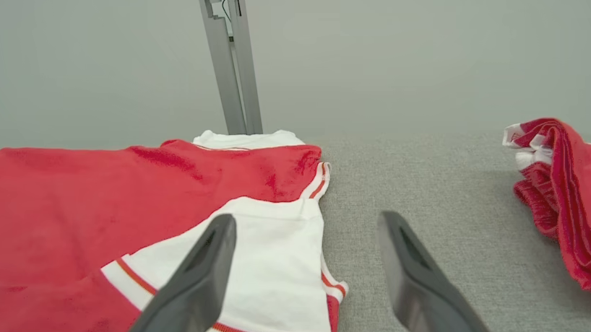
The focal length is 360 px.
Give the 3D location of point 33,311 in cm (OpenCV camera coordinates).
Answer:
(-15.8, 8.8, 20.4)

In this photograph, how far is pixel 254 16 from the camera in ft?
2.106

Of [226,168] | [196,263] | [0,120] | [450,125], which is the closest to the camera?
[196,263]

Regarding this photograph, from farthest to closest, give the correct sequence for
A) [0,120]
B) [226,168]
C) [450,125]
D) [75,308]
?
[0,120], [450,125], [226,168], [75,308]

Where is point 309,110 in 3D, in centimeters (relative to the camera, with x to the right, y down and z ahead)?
(3.0, -10.9, 71.7)

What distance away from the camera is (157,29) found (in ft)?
2.195

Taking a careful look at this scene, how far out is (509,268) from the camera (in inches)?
8.86

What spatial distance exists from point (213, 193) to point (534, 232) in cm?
25.5

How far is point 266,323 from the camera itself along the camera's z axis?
0.592ft

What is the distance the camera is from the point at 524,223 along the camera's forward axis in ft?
0.860

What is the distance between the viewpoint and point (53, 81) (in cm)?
74.2

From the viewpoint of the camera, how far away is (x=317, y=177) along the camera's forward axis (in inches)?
12.50

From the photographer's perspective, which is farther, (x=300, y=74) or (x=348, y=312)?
(x=300, y=74)

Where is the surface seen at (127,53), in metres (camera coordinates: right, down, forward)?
(-0.321, -0.214, 0.697)

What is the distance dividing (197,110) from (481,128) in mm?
565

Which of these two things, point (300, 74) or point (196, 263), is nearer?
point (196, 263)

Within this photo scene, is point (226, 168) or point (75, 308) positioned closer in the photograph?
point (75, 308)

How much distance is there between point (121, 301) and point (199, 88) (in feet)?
1.887

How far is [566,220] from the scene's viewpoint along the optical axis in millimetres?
216

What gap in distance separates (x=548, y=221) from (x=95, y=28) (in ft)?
2.496

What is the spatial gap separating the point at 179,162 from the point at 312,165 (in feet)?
0.452

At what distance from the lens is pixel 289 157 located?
0.346 m

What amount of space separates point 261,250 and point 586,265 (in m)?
0.189
